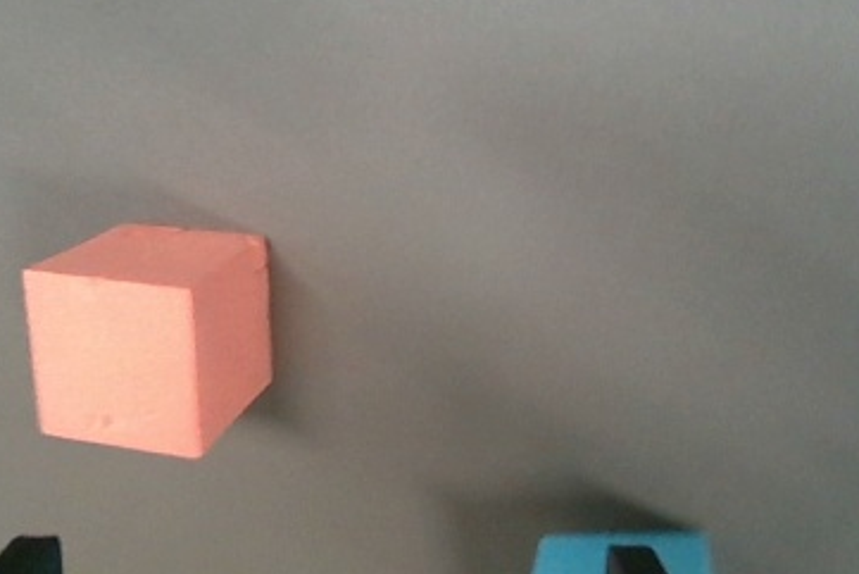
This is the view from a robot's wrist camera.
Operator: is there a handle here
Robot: No
